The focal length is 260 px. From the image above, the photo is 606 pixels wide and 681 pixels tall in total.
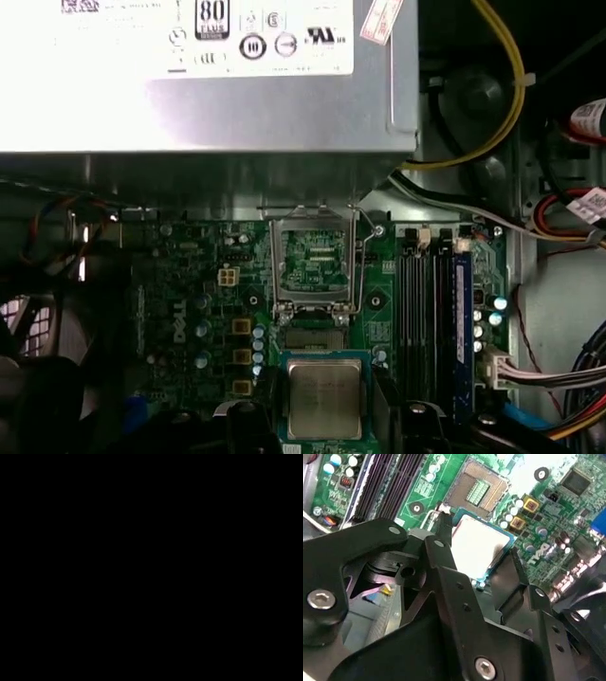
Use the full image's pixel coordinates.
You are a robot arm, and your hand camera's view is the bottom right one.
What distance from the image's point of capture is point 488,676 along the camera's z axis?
6.3 centimetres

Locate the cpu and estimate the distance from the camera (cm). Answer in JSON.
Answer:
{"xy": [477, 544], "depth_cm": 14.6}

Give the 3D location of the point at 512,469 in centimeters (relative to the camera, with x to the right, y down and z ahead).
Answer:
(4.6, -7.8, 19.9)

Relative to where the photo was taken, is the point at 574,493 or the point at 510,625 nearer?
the point at 510,625

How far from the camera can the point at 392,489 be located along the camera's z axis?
204 mm

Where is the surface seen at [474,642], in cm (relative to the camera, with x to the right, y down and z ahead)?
(0.5, 2.0, 6.9)

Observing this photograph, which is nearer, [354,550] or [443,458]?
[354,550]

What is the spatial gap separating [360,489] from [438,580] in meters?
0.133

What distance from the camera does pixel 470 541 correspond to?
145 millimetres

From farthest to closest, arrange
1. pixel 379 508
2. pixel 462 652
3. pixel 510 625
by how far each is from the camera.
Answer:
pixel 379 508 > pixel 510 625 > pixel 462 652

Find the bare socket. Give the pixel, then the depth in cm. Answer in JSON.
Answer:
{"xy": [477, 487], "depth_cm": 20.6}

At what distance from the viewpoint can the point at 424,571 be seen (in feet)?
0.333

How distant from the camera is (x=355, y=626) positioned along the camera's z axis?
0.954ft

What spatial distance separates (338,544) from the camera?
0.276ft

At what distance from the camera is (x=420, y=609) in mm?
95

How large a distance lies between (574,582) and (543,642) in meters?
0.137

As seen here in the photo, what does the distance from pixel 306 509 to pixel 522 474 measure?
185 millimetres

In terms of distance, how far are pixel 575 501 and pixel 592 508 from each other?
18 mm

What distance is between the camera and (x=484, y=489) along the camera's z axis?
207 millimetres
